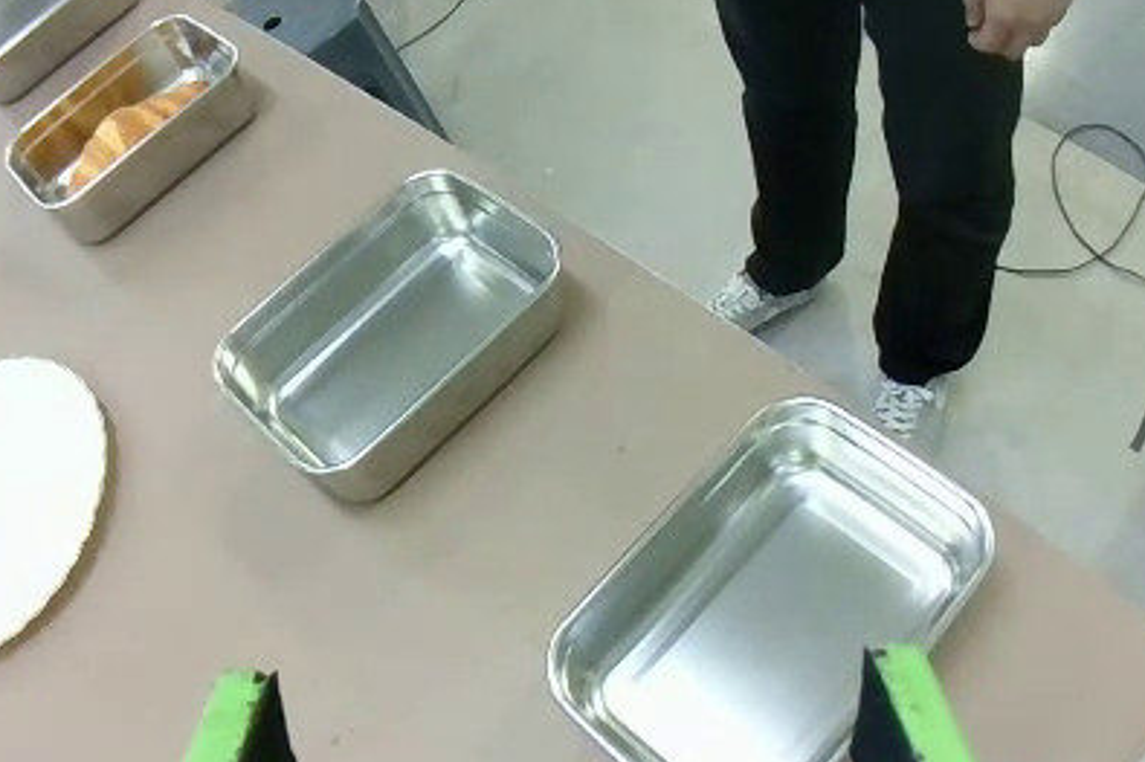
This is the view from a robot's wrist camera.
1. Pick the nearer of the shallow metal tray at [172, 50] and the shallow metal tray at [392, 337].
shallow metal tray at [392, 337]
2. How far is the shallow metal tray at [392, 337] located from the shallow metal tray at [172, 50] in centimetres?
37.1
